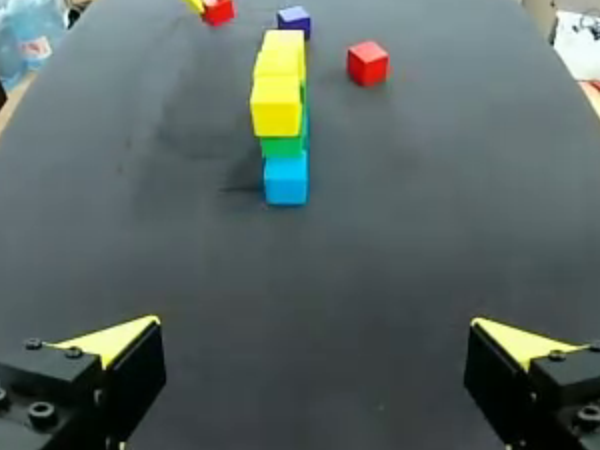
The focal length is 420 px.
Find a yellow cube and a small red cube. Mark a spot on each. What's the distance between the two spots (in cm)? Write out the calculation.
Yellow cube: pixel (275, 97), depth ≈ 27.6 cm
Small red cube: pixel (367, 57), depth ≈ 41.0 cm
Gap across the image ≈ 10.3 cm
Depth gap = 41.0 - 27.6 = 13.4 cm
Total distance = √(gap across the image² + depth gap²) = √(10.3² + 13.4²) = 16.9 cm
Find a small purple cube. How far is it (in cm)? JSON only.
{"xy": [291, 17], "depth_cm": 46.3}
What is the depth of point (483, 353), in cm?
9.6
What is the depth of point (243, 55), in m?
0.466
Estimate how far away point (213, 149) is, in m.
0.368
